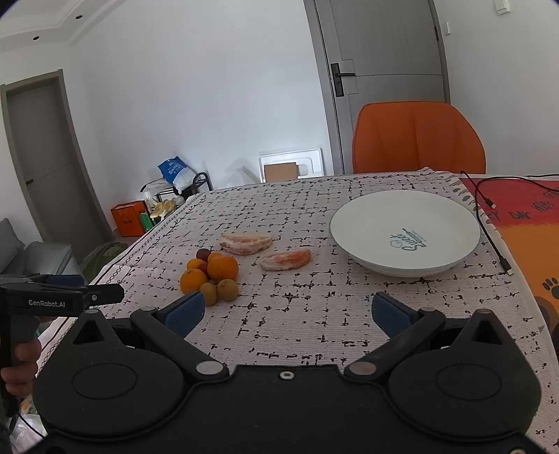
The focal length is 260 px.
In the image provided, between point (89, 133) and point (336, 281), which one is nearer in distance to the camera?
point (336, 281)

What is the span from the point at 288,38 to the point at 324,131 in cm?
70.4

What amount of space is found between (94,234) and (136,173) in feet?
2.77

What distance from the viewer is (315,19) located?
1.26m

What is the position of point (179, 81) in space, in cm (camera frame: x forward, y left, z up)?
(164.8, 82.8, 115.4)

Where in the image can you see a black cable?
[494, 247]

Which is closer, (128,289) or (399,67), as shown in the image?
(128,289)

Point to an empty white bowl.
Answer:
[405,232]

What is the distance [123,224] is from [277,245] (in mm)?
2518

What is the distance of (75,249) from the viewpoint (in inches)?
77.96

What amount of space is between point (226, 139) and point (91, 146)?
1569mm

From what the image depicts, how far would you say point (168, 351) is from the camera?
0.06 m

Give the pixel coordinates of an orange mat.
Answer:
(524, 224)

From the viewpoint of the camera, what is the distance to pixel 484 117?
0.95 m

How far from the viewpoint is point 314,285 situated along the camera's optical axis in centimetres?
29.8

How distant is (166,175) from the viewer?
182.8 centimetres

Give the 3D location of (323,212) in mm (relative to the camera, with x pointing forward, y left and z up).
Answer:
(443, -61, 32)

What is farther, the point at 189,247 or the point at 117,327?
the point at 189,247

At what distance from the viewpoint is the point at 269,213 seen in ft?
1.58

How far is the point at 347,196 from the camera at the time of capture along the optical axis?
49.0cm
